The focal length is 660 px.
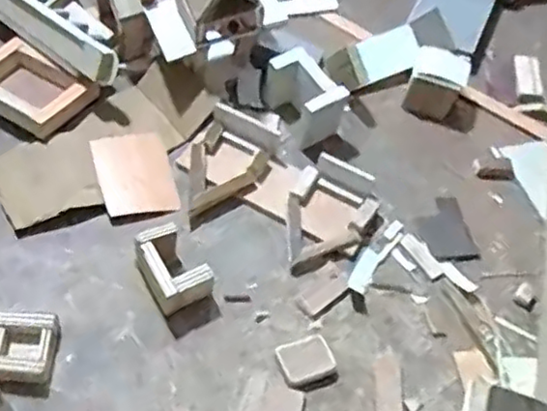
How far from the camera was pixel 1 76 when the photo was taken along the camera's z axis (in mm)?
855

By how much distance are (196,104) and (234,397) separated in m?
0.38

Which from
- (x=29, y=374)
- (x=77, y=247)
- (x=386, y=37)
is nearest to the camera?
(x=29, y=374)

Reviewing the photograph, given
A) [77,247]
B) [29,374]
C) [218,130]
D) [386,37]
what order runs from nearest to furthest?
[29,374] → [77,247] → [218,130] → [386,37]

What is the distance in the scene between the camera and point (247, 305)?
745mm

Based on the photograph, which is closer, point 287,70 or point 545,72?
point 287,70

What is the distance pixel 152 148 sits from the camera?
0.84m

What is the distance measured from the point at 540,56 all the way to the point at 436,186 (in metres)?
0.29

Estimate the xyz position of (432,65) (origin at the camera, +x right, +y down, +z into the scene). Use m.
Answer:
(0.199, -0.183, 0.911)

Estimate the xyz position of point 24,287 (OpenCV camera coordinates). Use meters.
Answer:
(-0.283, 0.095, 0.724)

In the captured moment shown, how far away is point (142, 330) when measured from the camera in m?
0.71

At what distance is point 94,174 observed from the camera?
79.3cm

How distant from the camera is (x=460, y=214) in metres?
0.86

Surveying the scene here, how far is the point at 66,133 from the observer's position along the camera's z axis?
0.82 m

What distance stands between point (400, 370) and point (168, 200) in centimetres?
31.3

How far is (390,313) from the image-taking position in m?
0.77

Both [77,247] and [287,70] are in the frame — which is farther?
[287,70]

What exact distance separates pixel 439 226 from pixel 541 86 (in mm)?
271

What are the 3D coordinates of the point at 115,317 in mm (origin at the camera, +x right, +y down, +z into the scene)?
(-173, 123, 713)

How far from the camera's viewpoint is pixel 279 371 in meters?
0.70

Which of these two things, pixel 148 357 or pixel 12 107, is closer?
pixel 148 357

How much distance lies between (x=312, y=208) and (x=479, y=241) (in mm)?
195

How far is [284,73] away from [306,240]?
0.23m
